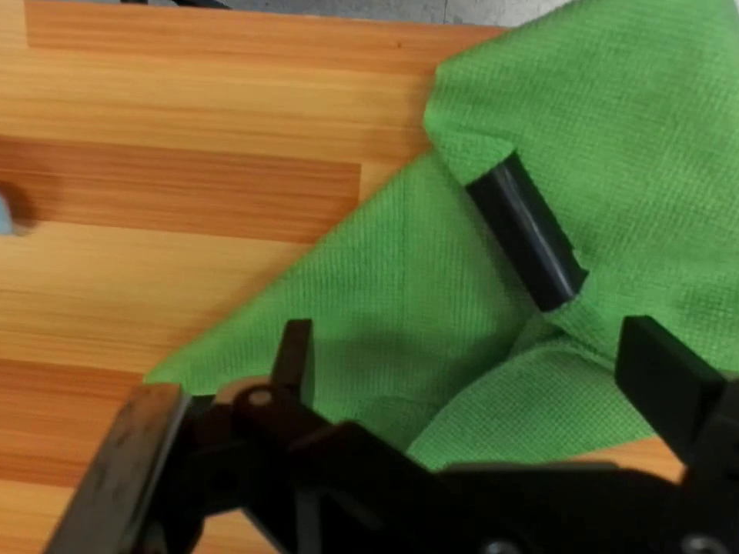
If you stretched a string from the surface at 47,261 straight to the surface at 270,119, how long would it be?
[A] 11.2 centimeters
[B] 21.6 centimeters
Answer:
A
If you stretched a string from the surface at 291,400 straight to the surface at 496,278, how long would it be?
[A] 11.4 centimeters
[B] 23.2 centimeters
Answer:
A
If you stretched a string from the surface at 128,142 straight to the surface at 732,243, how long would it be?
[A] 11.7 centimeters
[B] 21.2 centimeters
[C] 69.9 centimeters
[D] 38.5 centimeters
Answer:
B
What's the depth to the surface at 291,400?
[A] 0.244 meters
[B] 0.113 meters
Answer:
B
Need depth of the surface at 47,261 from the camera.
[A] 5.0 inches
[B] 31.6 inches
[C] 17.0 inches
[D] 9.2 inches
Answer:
D
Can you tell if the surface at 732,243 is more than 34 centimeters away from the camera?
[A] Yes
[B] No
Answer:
B
